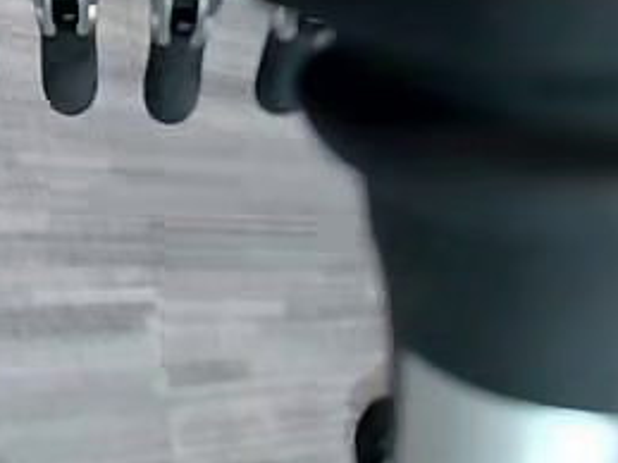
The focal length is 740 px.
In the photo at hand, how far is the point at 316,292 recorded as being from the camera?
0.87 m

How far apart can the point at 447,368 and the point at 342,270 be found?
84.0cm

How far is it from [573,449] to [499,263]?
18mm

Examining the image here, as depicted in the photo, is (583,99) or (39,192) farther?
(39,192)

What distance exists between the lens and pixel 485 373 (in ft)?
0.21

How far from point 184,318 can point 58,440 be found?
175 millimetres

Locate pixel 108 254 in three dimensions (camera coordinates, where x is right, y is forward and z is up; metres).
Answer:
(-0.195, 0.704, -0.023)

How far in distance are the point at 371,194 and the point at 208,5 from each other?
3.90 inches

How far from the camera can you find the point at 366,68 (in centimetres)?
6.5

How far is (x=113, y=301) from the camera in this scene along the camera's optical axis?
2.286ft

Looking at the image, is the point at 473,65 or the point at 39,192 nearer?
the point at 473,65

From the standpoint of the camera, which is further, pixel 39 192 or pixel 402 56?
pixel 39 192

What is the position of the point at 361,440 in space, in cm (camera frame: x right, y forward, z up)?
(5.5, 86.8, -23.6)

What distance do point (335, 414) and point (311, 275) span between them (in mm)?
156

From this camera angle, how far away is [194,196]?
2.578ft

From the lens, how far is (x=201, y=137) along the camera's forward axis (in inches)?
31.80

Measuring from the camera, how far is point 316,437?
32.55 inches

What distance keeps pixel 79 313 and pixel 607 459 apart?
0.65 metres

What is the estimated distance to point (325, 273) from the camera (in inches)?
34.94

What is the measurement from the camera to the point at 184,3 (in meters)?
0.15

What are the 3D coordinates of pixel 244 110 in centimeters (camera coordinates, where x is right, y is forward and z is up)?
(-7.6, 85.8, 13.9)
